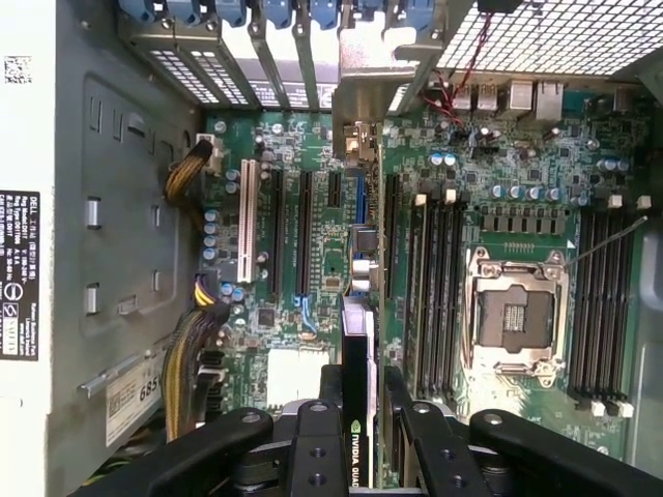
In camera coordinates, the green motherboard at (312,136) has a depth of 291 millimeters.
The spot at pixel (44,384) is at a depth of 158 millimeters.
The camera is separated from the spot at pixel (308,39) by 187 millimeters.
Measured from the camera, the spot at pixel (109,141) is 188 millimeters away.
The spot at pixel (568,293) is at a depth of 297 millimeters.
In camera coordinates, the spot at pixel (251,432) has a depth of 102 millimeters.
The spot at pixel (251,432) lies at a distance from the green motherboard at (312,136) of about 228 millimeters.
